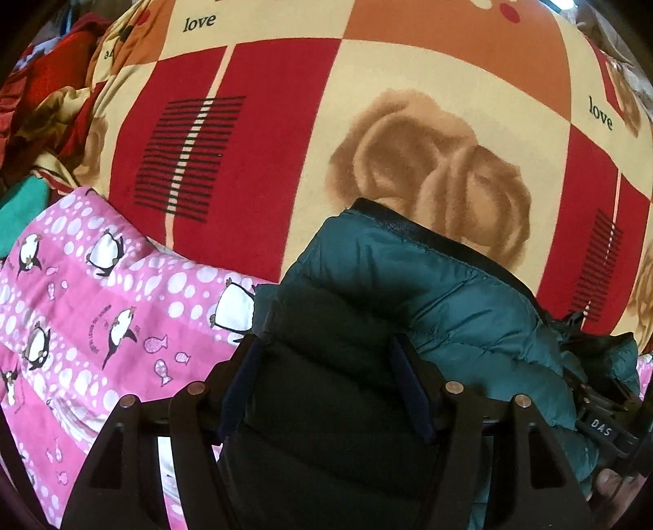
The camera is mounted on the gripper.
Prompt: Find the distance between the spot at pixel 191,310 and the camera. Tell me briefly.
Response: 0.181 metres or so.

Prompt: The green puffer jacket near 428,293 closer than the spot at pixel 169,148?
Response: Yes

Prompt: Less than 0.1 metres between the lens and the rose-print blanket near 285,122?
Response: No

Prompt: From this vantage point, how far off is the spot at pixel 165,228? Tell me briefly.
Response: Roughly 0.230 metres from the viewpoint.

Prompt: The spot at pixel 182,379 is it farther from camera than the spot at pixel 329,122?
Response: No

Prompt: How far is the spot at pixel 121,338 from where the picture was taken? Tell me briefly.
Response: 0.144 metres.

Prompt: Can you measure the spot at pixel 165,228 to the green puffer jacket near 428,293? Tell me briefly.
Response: About 0.258 metres, straight-line.

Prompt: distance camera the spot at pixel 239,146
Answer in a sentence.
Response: I'd estimate 0.207 metres.

